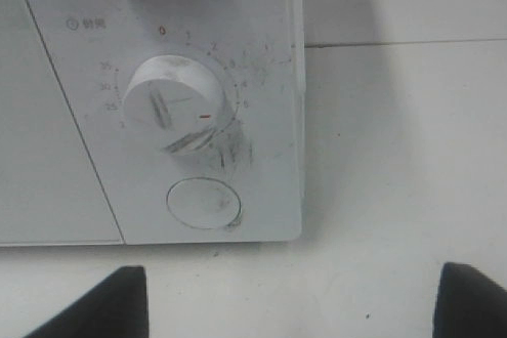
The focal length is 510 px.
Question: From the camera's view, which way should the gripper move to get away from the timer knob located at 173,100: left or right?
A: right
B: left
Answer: A: right

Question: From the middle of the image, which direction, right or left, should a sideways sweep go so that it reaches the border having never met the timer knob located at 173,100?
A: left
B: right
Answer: B: right

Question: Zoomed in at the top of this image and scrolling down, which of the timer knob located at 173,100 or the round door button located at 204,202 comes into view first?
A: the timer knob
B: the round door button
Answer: A: the timer knob

